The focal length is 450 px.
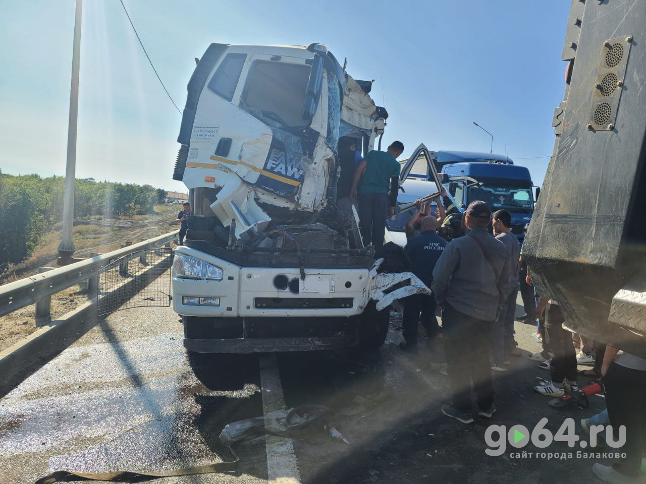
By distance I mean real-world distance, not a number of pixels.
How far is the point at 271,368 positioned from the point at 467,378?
2.00 meters

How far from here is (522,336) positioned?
6.32 meters

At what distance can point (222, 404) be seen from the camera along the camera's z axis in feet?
12.3

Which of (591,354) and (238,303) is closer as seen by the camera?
(238,303)

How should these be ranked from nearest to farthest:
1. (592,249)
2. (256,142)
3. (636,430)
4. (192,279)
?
(592,249), (636,430), (192,279), (256,142)

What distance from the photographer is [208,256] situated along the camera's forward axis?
4.01 meters

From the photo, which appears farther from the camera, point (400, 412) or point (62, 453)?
point (400, 412)

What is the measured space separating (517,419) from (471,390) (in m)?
0.65

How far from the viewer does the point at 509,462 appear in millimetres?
3031

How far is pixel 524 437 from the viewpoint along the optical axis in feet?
11.1

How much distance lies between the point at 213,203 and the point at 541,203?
3404 millimetres

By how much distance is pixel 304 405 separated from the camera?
366 cm

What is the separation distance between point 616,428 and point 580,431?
0.94m

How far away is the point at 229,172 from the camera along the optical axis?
16.0 ft

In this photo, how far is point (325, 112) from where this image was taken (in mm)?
5434

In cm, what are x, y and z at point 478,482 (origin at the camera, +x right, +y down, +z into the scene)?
(96, 148, 275)

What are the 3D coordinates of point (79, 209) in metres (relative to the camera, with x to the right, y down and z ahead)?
(-25.30, -3.33, 46.31)

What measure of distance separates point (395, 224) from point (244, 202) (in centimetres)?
495

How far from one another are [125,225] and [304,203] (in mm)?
38806

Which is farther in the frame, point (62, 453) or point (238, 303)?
point (238, 303)

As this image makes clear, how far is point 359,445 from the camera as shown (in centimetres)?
313

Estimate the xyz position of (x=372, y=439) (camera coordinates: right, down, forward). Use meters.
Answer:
(0.36, 1.43, 3.23)

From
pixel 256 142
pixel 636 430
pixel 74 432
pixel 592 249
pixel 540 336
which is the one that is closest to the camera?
pixel 592 249
